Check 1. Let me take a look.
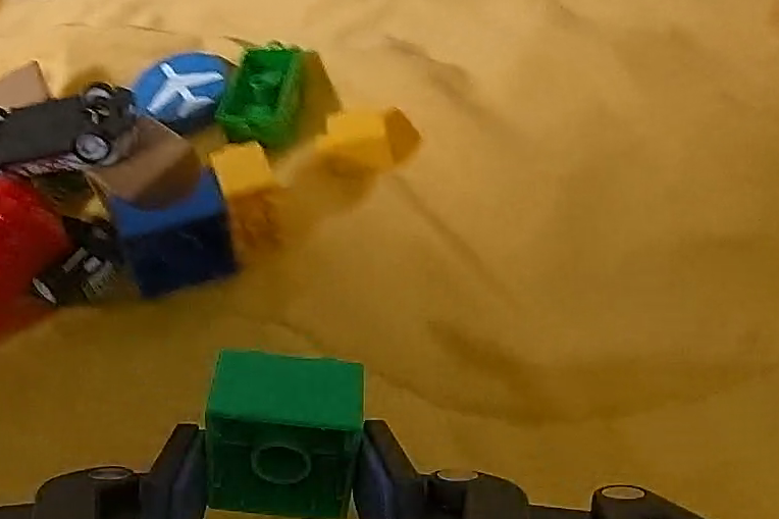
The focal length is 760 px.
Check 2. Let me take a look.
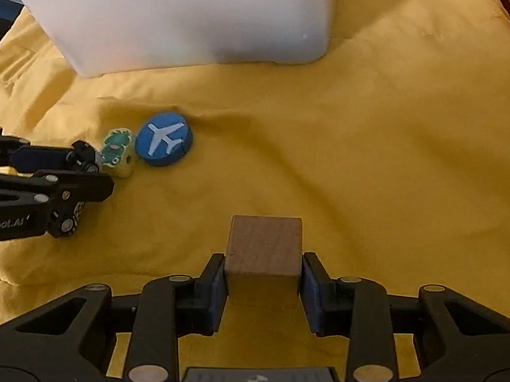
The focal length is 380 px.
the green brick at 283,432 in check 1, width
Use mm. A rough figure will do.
Around 27 millimetres
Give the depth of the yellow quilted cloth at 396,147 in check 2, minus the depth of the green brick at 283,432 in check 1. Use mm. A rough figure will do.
75 millimetres
